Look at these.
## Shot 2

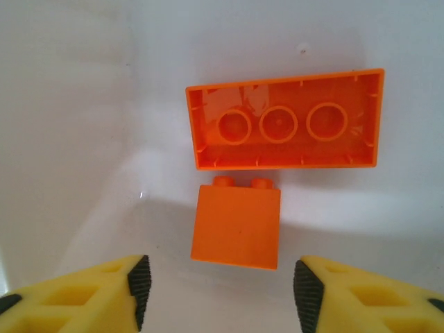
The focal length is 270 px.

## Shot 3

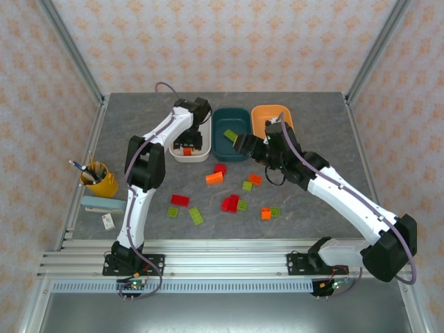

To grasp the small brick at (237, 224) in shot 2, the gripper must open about 3.1 centimeters.
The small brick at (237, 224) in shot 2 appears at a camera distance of 9.9 centimeters.
